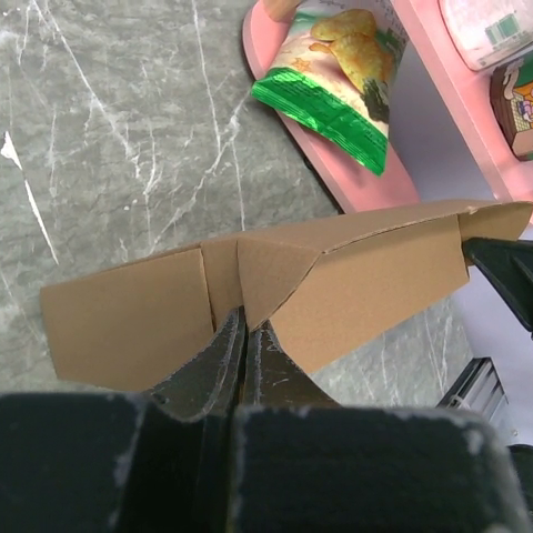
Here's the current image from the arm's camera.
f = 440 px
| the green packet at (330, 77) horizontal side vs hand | Right. |
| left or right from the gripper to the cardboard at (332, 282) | Right. |
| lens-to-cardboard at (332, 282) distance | 20 centimetres. |
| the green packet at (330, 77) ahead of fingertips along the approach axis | 37 centimetres. |
